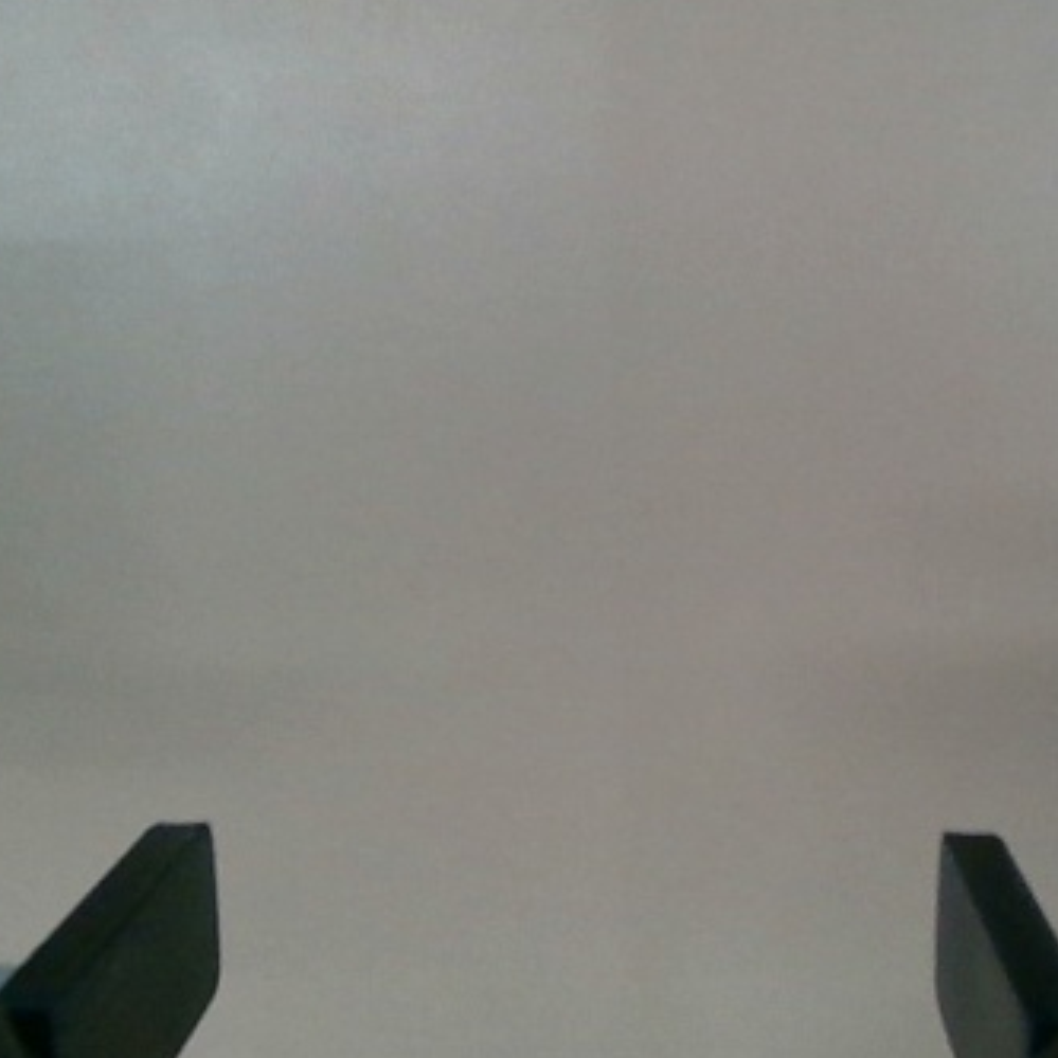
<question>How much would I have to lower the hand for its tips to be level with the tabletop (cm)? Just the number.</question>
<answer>39.3</answer>
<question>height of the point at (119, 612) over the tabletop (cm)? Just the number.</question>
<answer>0.0</answer>
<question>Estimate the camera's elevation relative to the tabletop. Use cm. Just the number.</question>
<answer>54.7</answer>
